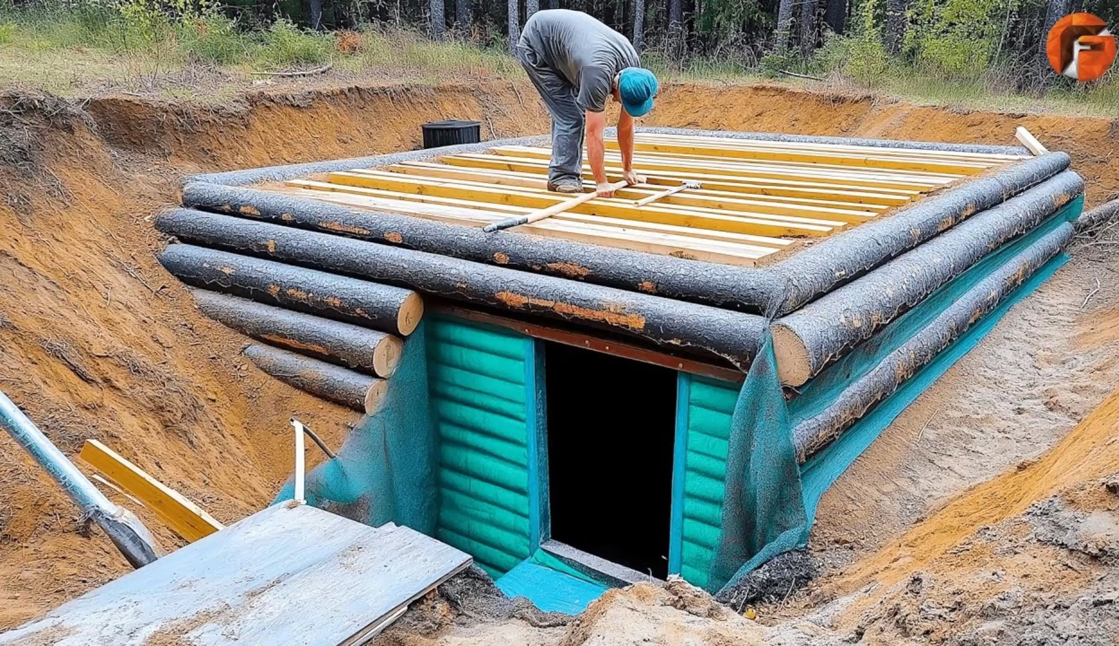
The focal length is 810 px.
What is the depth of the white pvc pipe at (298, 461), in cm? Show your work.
Endpoints: (296, 419), (300, 504)
Actual size ≈ 32.9 cm
Size in the image = √((300 − 296)² + (504 − 419)²) = 85 px
Distance = focal length × actual size ÷ size in the image = 810 × 32.9 ÷ 85 = 313.5 cm
